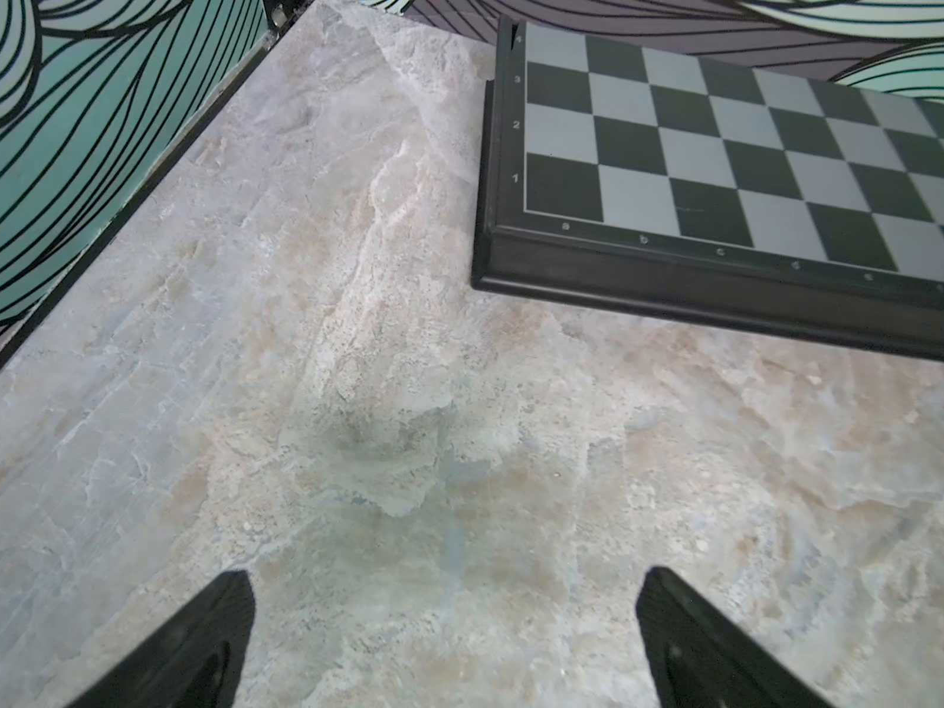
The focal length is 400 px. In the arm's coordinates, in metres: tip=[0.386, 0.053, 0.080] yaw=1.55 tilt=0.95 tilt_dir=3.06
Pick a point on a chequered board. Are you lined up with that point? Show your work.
Chequered board: pixel (743, 154)
Going straight down, the gripper lands at: (427, 585)
Gap right in the picture: about 0.180 m
Gap up in the picture: about 0.210 m
Picture right, in the arm's axes = (cos(yaw), sin(yaw)) = (cos(1.55), sin(1.55)) = (0.021, 1.000)
Picture up, in the arm's axes = (-sin(yaw), cos(yaw)) = (-1.000, 0.021)
Move = gap right * picture right + gap up * picture up = 0.180 * (0.021, 1.000) + 0.210 * (-1.000, 0.021) = (-0.206, 0.184) m
Goal = tip + move = (0.386, 0.053) + (-0.206, 0.184) = (0.180, 0.237) m
Distance to move = sqrt((-0.206)^2 + 0.184^2) = 0.276 m
Lined up (within 0.02 m)? 0.276 >= 0.02, so no
